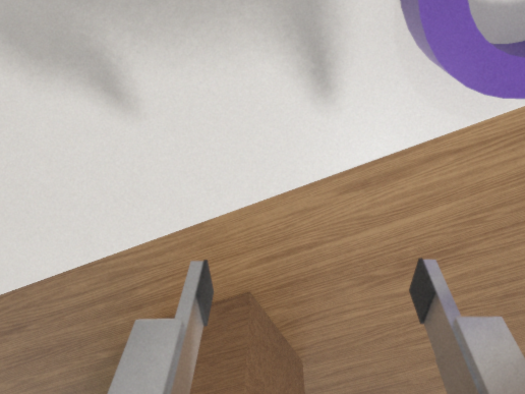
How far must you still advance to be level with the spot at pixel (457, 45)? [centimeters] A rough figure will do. About 5 centimetres
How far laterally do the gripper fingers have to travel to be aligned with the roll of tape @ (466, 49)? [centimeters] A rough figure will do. Right: 6 centimetres
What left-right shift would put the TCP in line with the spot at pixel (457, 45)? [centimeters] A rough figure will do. Right: 6 centimetres
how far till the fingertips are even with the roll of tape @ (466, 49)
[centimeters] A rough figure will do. About 5 centimetres
